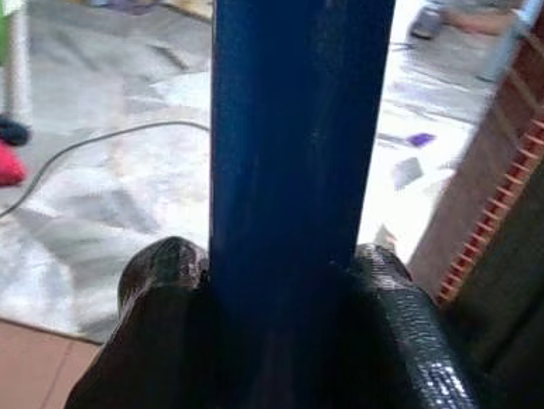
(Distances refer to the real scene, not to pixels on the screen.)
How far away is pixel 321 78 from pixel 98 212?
1258 mm

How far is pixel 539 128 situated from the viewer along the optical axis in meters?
0.741

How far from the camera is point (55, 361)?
934mm

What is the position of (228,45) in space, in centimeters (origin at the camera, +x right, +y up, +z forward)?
(-0.5, 1.8, 6.6)

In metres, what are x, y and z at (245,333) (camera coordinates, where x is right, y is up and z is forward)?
(-0.004, -0.018, 0.078)

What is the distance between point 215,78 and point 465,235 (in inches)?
33.45

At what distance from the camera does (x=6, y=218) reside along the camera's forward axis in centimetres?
117.8

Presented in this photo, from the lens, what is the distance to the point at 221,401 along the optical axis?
0.085 metres

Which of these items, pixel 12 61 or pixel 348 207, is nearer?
pixel 348 207

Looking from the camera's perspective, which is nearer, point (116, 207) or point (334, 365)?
point (334, 365)

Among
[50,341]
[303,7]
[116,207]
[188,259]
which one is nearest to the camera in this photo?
[303,7]

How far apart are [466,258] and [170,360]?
2.798 feet

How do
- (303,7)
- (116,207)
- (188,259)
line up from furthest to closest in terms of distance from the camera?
(116,207)
(188,259)
(303,7)

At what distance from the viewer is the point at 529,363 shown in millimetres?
899

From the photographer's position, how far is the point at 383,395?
0.213 ft

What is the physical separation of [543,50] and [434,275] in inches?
14.01

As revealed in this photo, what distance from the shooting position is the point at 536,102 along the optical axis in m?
0.762

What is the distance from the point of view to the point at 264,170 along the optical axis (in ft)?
0.224

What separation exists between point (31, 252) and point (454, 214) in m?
0.797

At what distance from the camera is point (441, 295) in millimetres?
903

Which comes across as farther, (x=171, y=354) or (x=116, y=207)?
(x=116, y=207)

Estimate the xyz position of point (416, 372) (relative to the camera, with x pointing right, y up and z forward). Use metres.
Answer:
(0.016, -0.019, 0.064)

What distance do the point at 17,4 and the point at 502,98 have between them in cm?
101.4
